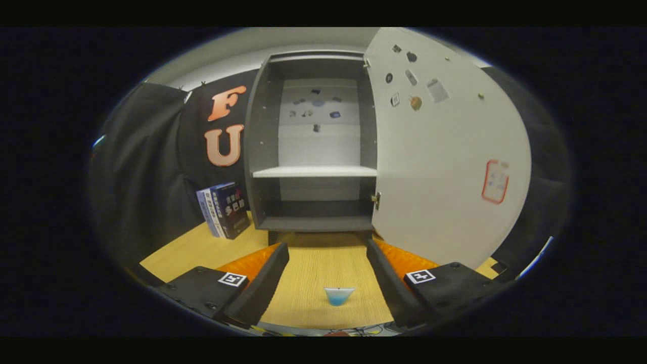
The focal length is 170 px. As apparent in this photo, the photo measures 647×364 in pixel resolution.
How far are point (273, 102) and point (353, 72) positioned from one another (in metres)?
0.40

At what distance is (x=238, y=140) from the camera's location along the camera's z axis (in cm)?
82.3

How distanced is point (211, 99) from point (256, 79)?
2.736 feet

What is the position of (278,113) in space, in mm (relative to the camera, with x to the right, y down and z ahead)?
(-217, -384, 645)

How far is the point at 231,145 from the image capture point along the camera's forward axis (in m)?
0.83

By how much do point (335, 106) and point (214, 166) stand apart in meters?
0.82

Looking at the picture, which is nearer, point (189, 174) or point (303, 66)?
point (303, 66)

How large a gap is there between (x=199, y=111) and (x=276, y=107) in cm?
78.5

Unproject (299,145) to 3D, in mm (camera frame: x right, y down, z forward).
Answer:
(-125, -222, 709)

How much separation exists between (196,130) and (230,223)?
84.6cm

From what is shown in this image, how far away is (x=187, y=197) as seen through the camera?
2.706 ft

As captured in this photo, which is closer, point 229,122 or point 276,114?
point 276,114

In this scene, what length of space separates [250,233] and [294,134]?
1.763ft

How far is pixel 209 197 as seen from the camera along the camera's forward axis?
538 millimetres

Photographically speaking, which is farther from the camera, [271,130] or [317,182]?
[317,182]

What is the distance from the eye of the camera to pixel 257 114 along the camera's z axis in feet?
1.40

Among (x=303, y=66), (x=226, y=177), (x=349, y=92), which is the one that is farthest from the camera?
(x=226, y=177)

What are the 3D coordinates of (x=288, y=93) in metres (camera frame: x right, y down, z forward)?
(-0.185, -0.520, 0.653)

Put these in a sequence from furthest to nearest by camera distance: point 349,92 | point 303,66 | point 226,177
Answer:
1. point 226,177
2. point 349,92
3. point 303,66

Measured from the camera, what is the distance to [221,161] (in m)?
0.85

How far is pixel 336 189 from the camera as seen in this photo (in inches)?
31.24

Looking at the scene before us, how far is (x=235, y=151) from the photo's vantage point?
835mm

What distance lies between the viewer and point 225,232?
1.884 feet
